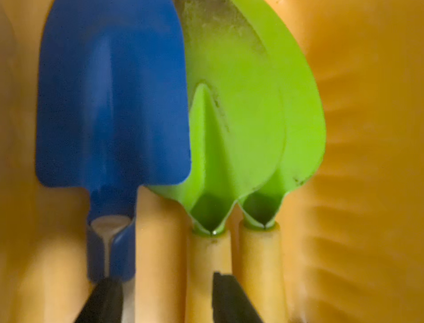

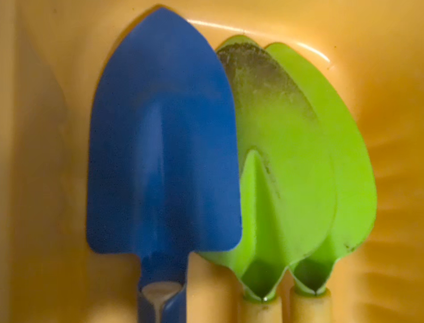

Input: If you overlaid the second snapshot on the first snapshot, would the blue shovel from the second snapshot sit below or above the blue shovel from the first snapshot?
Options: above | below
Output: below
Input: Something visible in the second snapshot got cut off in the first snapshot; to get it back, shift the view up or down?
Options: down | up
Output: up
